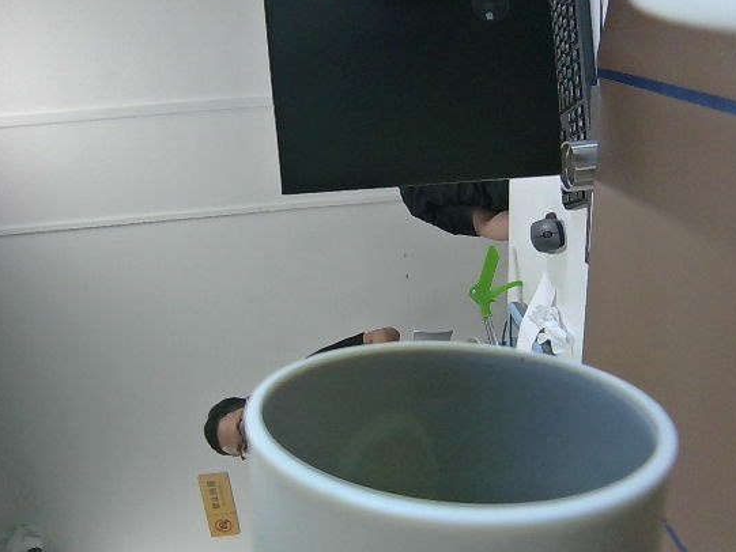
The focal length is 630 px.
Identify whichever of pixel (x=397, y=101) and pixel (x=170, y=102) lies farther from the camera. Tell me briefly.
Pixel (x=170, y=102) is the more distant one.
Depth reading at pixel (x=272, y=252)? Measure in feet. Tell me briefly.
The camera is 9.0ft from pixel (x=272, y=252).
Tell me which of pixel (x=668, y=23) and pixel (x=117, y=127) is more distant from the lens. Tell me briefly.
The more distant is pixel (x=117, y=127).
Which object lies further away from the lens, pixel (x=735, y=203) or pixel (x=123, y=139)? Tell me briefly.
Pixel (x=123, y=139).
